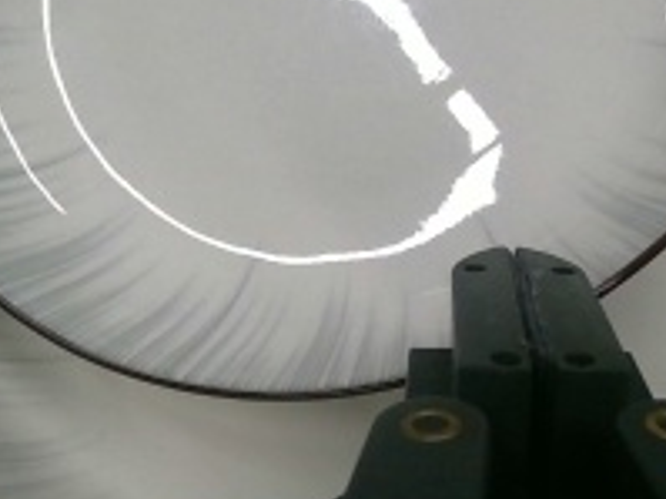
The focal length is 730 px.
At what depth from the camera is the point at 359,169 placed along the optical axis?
169mm

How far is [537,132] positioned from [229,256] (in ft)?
0.244

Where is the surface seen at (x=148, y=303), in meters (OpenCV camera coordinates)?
(-0.038, 0.012, 0.161)

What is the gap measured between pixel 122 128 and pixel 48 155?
0.017m

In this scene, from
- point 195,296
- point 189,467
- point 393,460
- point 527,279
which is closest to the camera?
point 393,460

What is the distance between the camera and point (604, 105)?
152 mm

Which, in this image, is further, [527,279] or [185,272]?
[185,272]

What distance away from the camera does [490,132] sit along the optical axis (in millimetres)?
163

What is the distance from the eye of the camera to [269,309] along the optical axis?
159mm

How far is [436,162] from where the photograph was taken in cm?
16.5

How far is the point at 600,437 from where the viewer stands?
7.3 centimetres

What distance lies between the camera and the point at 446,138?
16.6cm

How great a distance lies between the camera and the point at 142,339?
153 millimetres

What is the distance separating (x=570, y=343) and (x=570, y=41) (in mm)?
104

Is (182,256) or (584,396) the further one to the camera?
(182,256)

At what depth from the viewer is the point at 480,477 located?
0.063 metres

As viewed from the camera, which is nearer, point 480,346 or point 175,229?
point 480,346

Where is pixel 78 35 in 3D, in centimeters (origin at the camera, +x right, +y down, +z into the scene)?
(-5.7, -4.9, 18.2)

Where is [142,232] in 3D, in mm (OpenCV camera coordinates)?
(-42, -3, 174)

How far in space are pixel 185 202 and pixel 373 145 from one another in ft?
0.149

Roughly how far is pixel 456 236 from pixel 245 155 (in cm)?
5.4

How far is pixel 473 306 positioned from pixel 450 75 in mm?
90

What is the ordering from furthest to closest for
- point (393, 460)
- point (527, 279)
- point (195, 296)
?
point (195, 296) > point (527, 279) > point (393, 460)
